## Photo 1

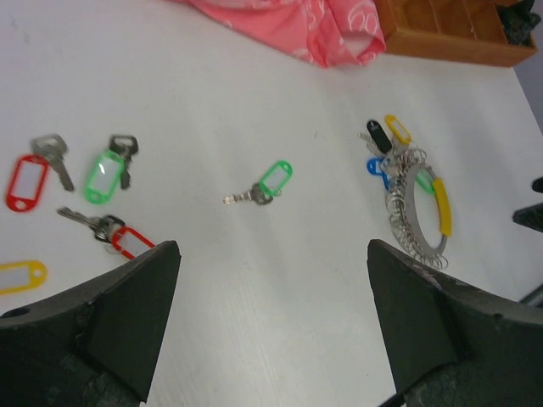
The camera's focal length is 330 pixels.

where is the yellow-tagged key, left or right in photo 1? Left
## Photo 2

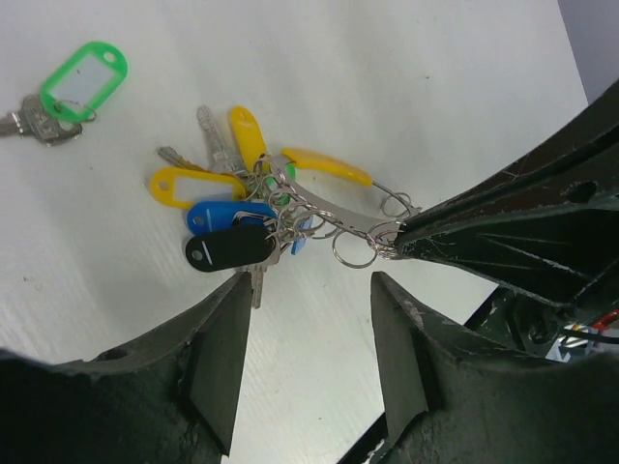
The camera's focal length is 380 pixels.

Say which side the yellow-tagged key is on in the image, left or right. Left
